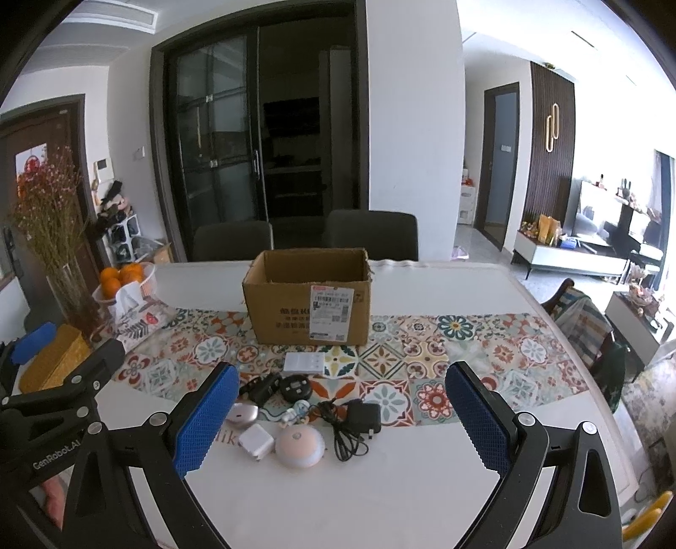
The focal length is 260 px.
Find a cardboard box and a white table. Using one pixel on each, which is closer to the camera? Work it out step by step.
Cardboard box: at (307, 306), depth ≈ 46.4 cm
White table: at (423, 486), depth ≈ 27.7 cm
Depths: 27.7 < 46.4
Answer: white table
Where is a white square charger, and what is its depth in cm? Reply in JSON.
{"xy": [256, 440], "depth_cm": 32.0}
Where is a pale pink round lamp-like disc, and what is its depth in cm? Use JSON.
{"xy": [300, 448], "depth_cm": 31.0}
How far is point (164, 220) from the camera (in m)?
1.68
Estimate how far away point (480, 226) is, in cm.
345.0
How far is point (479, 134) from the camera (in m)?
2.87
